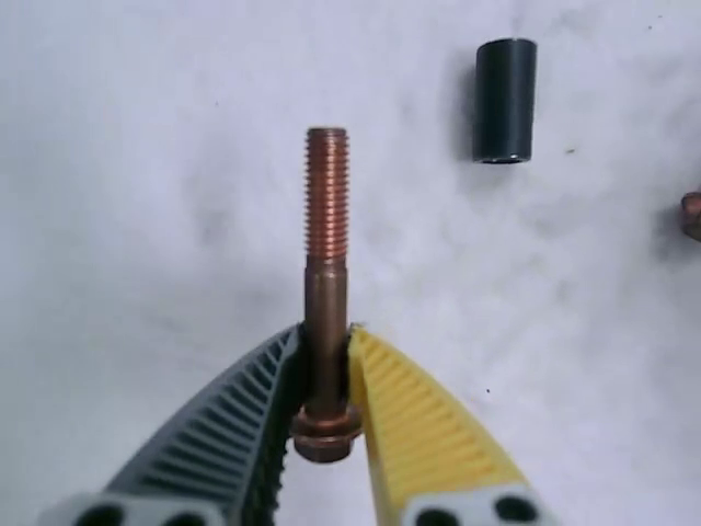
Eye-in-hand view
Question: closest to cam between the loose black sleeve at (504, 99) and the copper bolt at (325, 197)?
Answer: copper bolt

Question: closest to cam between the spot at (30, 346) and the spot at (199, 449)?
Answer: spot at (199, 449)

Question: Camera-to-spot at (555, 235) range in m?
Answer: 0.163

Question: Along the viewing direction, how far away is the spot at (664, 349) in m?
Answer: 0.163

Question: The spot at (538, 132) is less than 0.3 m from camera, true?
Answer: yes

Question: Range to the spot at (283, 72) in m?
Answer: 0.167

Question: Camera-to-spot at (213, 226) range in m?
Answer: 0.175

